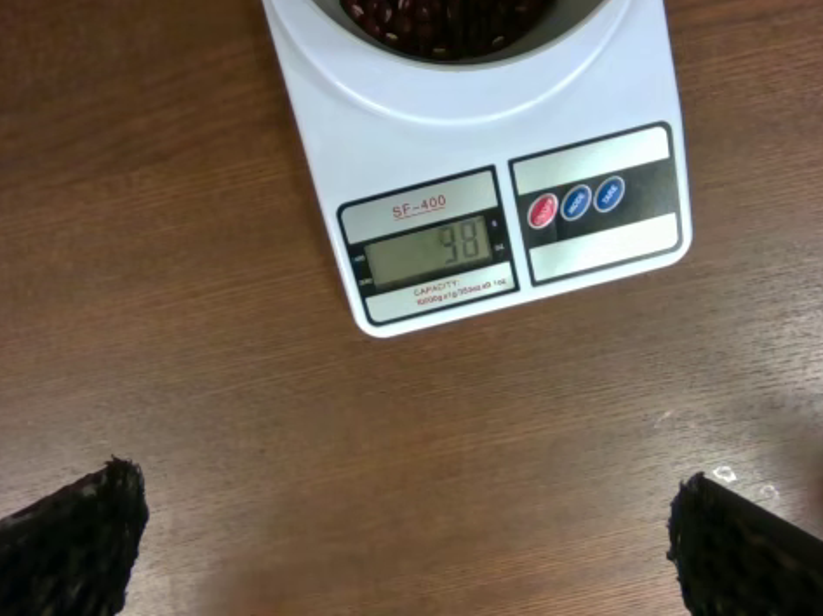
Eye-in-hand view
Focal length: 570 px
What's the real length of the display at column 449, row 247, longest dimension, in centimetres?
5.1 cm
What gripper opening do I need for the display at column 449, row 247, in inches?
0.7 in
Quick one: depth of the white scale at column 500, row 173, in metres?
0.234 m
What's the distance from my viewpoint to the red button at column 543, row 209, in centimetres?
23.9 cm
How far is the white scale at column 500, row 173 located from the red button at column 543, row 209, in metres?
0.024 m
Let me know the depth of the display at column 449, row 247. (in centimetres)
24.2 cm
